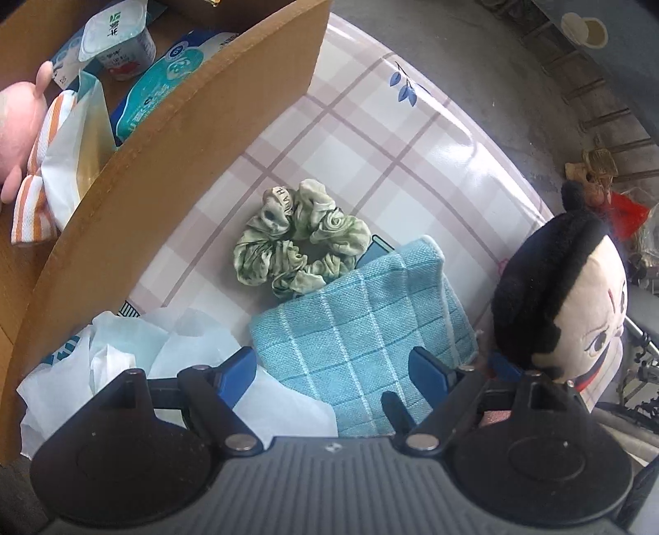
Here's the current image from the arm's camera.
[request] What's the distance to the plaid tabletop at 371,136 from the camera position? In cm, please. (Use "absent" if it's out of view.)
[reply] 22.1
